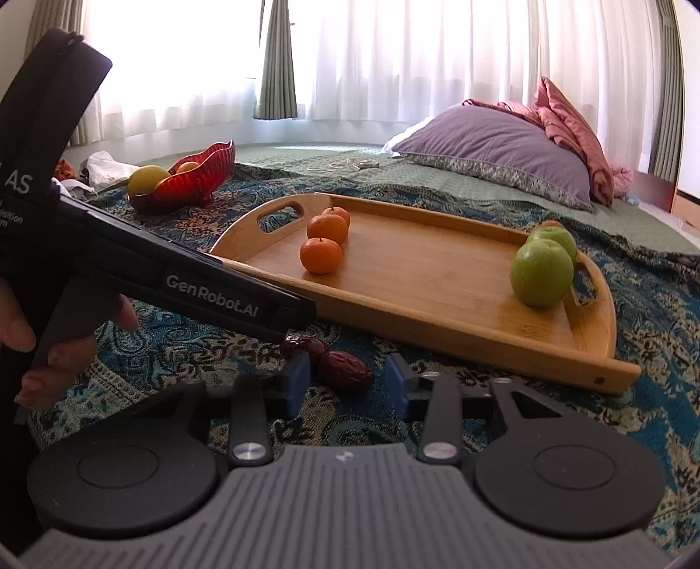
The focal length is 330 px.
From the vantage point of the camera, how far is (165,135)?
3.985 ft

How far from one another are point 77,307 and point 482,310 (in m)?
0.260

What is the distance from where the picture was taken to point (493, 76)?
1300 millimetres

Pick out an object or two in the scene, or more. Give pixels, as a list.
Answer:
- red glass bowl (192,184)
- wooden tray (437,307)

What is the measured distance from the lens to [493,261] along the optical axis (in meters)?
0.328

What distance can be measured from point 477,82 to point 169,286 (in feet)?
5.783

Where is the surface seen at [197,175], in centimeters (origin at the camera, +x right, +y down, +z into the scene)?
(-23.2, -16.2, 45.1)

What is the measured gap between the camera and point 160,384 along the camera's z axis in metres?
0.164

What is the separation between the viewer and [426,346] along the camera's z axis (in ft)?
0.677

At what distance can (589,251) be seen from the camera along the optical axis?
0.391 metres

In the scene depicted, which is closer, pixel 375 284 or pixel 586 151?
pixel 375 284

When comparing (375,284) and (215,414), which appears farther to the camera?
(375,284)

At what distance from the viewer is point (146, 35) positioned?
2.934 feet

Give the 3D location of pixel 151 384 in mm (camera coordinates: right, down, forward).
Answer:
(-118, 63, 164)

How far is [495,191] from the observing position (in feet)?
2.513

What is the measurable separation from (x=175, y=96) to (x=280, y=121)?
79.6 cm

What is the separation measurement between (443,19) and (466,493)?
1.896 meters

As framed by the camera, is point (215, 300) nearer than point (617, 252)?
Yes
